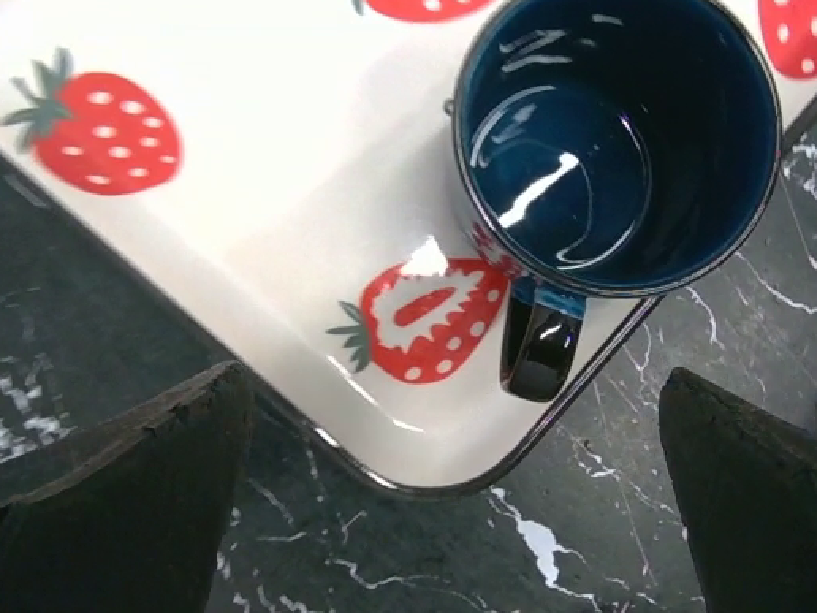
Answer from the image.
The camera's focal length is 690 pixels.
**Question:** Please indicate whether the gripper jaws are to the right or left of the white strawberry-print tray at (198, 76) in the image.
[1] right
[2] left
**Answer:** 1

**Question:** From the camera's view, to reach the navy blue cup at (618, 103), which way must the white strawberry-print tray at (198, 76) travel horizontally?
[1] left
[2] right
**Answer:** 2

